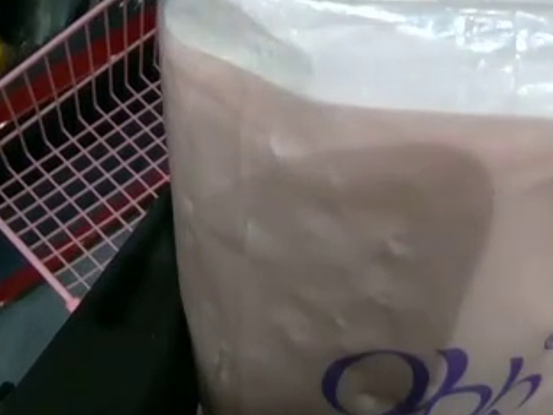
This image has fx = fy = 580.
Does the spot at pixel (x=142, y=25) sit beyond the 1.4 m mark from the camera? (Y/N)

N

The spot at pixel (x=101, y=57) is how far from the camera, in metres? Round it.

0.89 m

In this picture, how far from the camera is the spot at pixel (x=9, y=369), in metres? Round it.

1.17 m

Please report the distance between the lens and the spot at pixel (x=2, y=286). Report lengths in metres. Round it.

1.16 m

Please determine how far apart the spot at pixel (x=9, y=369) and the spot at pixel (x=2, y=286) are. Report lengths in metres. Round it.

0.16 m

Roughly how far is the spot at pixel (x=142, y=25) from the spot at pixel (x=101, y=57) in the actual scene, in metres? Round it.

0.08 m

